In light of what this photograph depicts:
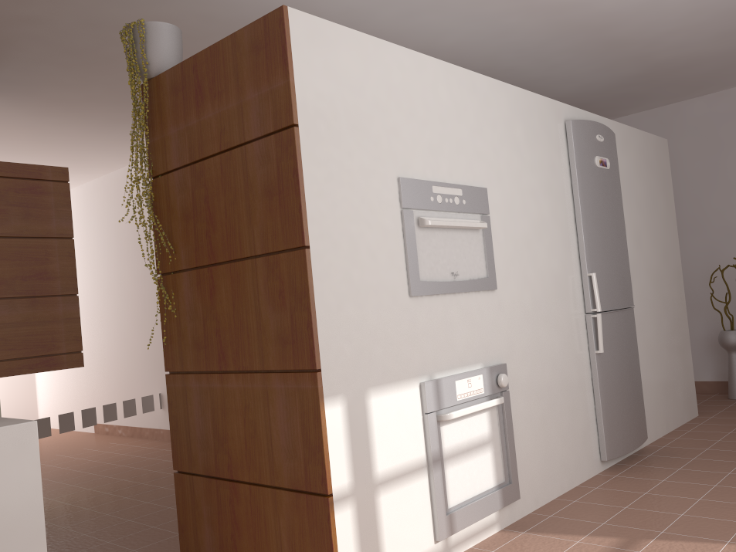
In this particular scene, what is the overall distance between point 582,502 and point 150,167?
2425 millimetres

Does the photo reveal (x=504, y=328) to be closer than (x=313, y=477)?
No

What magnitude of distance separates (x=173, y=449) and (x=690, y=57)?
424 cm

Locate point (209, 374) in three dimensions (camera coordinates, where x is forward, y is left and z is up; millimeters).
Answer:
(2583, 599, -374)

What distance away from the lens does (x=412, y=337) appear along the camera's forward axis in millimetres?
2574

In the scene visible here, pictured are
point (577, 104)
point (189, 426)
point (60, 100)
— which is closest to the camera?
point (189, 426)

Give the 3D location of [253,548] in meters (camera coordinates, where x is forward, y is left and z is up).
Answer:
(2.43, 0.41, -0.97)

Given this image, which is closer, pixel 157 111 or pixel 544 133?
pixel 157 111

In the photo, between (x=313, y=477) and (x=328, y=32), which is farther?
(x=328, y=32)

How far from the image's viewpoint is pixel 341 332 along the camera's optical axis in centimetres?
230

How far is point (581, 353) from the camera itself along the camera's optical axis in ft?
11.9

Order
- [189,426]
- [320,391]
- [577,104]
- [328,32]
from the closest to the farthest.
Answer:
1. [320,391]
2. [328,32]
3. [189,426]
4. [577,104]

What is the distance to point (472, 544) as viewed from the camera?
8.92 feet

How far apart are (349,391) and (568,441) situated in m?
1.59

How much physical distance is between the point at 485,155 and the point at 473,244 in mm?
447

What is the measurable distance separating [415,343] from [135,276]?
170 inches

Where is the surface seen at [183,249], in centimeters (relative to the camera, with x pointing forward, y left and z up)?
(267, 72, 10)

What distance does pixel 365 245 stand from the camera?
2.43 m

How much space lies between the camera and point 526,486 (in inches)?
121

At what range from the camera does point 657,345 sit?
4.44 meters

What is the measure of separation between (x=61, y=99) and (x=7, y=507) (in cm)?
351

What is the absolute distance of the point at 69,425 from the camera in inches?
201

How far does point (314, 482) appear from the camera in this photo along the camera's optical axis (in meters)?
2.21
